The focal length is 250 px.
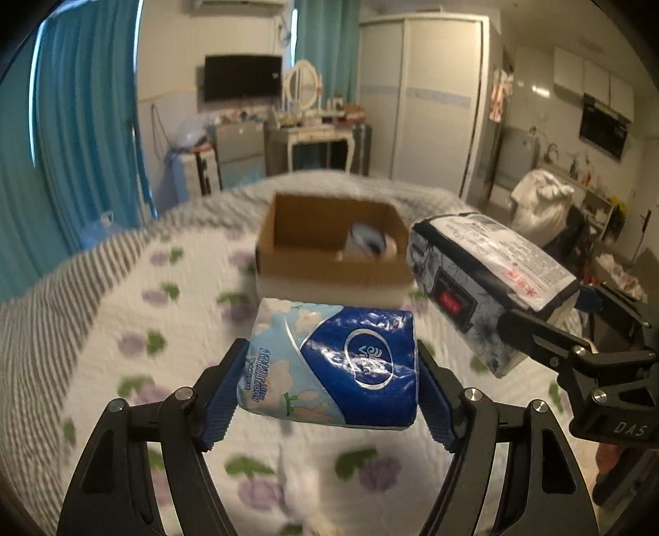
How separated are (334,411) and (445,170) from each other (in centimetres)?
246.4

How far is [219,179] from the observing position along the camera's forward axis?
1656 millimetres

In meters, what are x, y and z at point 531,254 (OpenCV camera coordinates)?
(0.127, -0.015, 0.121)

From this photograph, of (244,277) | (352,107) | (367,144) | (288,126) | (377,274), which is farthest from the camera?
(367,144)

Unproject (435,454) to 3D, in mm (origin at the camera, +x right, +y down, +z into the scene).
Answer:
(112, 182, 198)

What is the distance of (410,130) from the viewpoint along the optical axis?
2.102 m

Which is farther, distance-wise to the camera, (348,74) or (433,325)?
(348,74)

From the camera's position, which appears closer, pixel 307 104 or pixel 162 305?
pixel 162 305

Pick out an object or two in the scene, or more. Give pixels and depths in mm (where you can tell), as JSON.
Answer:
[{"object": "blue Vinda tissue pack", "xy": [342, 363], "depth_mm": 92}, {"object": "grey striped blanket", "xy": [62, 289]}, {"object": "open cardboard box", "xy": [330, 264], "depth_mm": 304}]

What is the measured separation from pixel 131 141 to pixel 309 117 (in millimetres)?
1570

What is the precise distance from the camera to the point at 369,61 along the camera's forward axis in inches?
78.36

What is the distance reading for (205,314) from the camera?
13.27 inches

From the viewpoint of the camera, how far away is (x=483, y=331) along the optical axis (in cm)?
11.6

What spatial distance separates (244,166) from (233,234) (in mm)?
1565

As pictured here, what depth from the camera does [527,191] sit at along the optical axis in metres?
1.161

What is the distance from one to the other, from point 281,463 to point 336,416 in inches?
7.35

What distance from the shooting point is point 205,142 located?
4.836 ft

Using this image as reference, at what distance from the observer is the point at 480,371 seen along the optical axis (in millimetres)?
249
